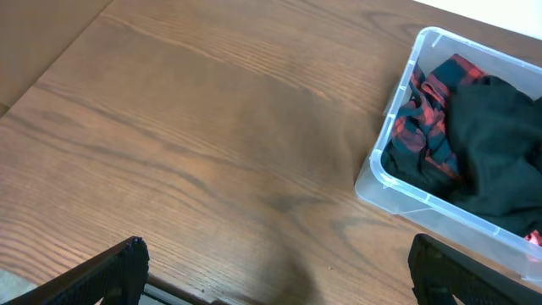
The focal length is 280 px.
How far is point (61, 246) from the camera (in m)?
0.392
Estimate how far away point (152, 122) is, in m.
0.478
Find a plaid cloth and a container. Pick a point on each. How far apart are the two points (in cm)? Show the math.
Plaid cloth: at (418, 130), depth ≈ 38.5 cm
Container: at (522, 75), depth ≈ 41.2 cm
Offset across the image ≈ 19.2 cm
Depth offset = 41.2 - 38.5 = 2.7 cm
Distance = √(offset across the image² + depth offset²) = √(19.2² + 2.7²) = 19.4 cm
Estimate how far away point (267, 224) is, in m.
0.419
